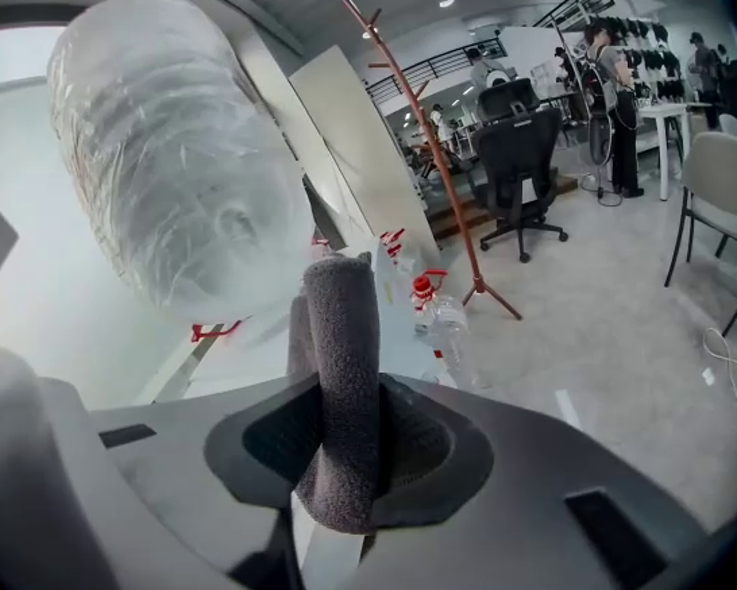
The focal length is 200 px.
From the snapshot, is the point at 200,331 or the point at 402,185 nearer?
the point at 200,331

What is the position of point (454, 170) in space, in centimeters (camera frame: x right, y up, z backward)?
(159.8, 221.1, -319.3)

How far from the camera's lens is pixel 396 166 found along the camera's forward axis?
1.235 meters

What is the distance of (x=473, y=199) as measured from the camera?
2.044 metres

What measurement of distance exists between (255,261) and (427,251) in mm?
1552

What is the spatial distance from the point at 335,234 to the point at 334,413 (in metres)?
1.593

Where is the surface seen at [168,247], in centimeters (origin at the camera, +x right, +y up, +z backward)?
(-16.6, 3.6, -12.1)

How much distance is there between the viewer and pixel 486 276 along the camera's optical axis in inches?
53.48

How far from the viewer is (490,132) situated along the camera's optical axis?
761 millimetres

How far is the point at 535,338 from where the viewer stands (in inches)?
34.30

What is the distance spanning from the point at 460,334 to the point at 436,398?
35.66 inches

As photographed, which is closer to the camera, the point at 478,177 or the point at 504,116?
the point at 504,116

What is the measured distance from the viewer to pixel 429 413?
2.90 inches

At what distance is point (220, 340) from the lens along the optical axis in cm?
24.1

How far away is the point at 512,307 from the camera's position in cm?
107.2

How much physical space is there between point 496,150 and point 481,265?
2.756 feet

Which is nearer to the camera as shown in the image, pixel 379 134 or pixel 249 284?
pixel 249 284
